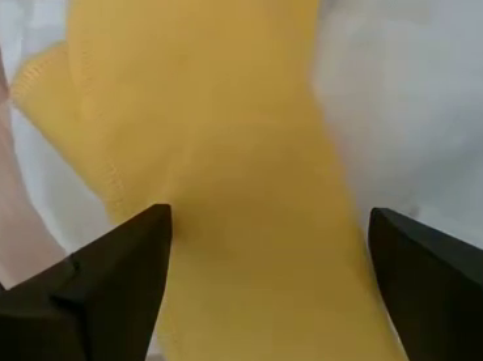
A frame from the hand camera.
(1) How far forward of the tool tip is the white cloth located at (482, 79), along the tool axis? Tell me briefly.
Solution: 2.0 cm more.
(2) Work out how far left or right the white cloth located at (482, 79) is from the claw. Tell me briefly.
Solution: Maybe 5.8 cm right.
